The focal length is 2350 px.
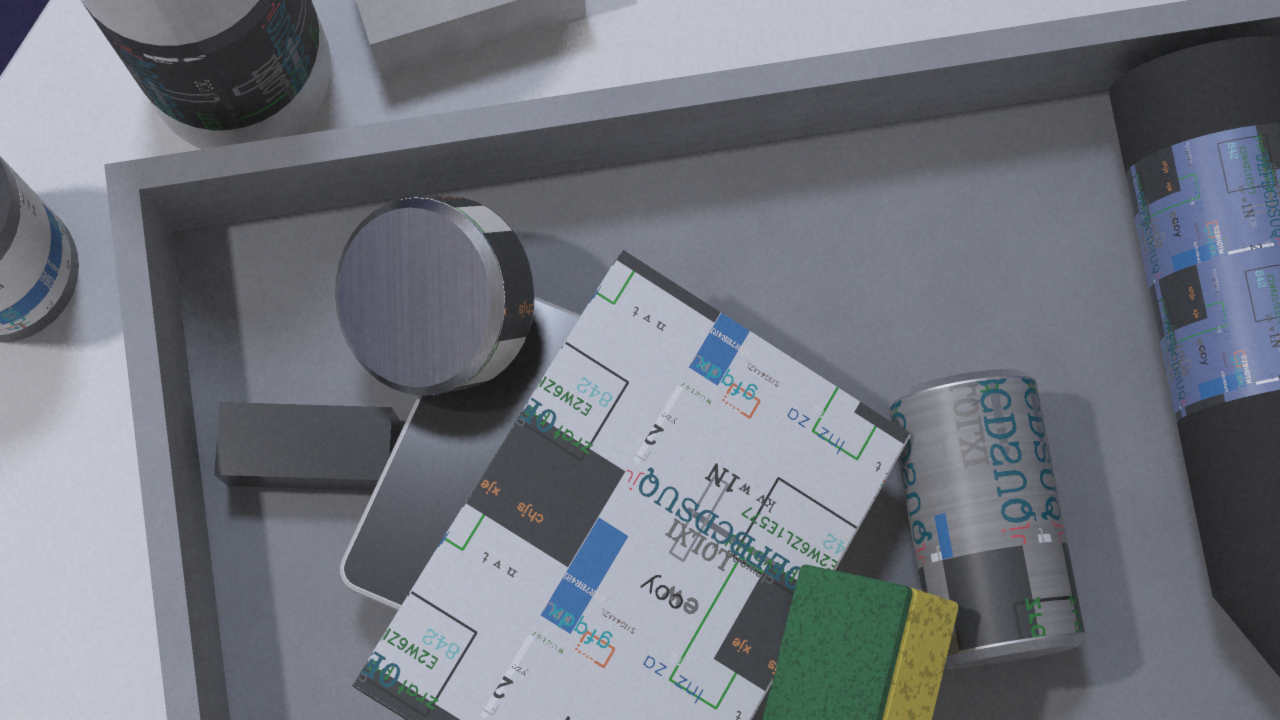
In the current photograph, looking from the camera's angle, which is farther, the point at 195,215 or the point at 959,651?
the point at 195,215

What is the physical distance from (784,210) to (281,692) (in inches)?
12.57

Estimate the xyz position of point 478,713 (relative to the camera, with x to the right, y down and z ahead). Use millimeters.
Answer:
(-66, 144, 953)

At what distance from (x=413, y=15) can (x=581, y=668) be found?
12.34 inches

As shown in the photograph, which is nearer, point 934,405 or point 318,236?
point 934,405

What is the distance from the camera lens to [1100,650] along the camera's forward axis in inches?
41.47

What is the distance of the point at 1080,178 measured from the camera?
109.8cm

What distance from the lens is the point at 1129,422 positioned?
1074 mm

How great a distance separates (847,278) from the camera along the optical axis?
108.9 cm

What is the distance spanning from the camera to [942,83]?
1.057m

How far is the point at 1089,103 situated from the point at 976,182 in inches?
2.62

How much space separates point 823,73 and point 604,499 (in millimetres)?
214

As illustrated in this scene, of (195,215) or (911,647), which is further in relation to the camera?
(195,215)

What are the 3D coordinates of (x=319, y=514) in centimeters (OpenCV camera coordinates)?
(-14.6, 7.0, 106.9)

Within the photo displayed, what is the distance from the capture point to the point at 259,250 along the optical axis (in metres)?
1.095

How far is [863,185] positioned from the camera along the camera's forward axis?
1.098m

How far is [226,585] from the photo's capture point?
3.487 feet

